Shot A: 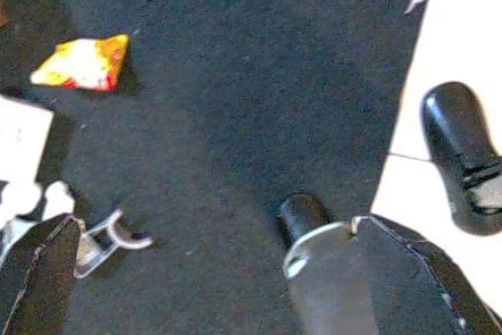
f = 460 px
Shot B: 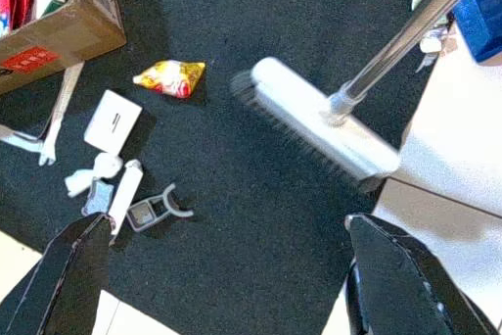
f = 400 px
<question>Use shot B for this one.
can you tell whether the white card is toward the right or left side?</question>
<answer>Left.</answer>
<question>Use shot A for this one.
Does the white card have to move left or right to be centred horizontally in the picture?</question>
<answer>Right.</answer>
